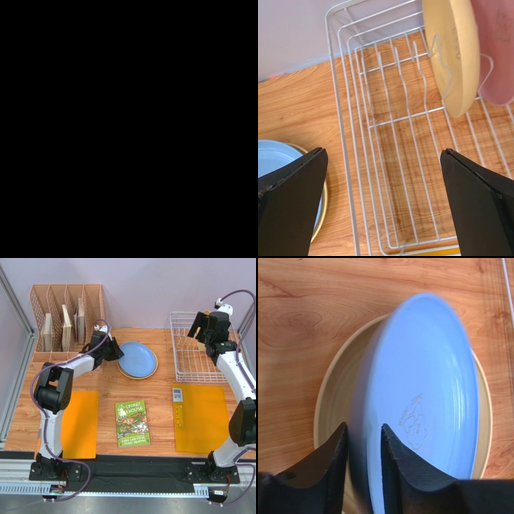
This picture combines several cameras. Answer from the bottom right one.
The along-axis distance from the fingertips to the cream plate at [333, 395] works out to 44 mm.
The approach depth from the fingertips to the blue plate at [427, 389] is about 60 mm.
For the fingers to line up with the cream plate at [333, 395], the hand should shift 25 mm to the left.
